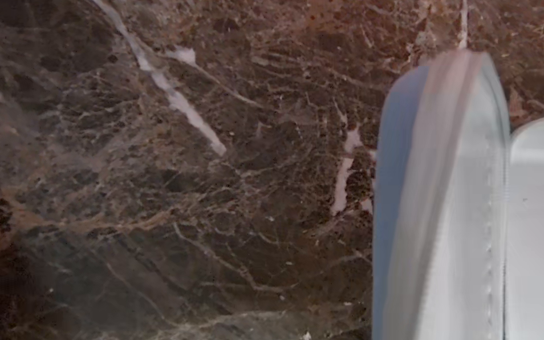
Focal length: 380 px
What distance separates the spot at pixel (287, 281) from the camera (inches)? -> 6.7 inches
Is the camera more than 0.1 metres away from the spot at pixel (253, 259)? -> yes
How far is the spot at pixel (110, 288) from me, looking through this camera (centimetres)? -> 17.1 centimetres
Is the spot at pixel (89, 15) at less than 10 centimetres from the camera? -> no
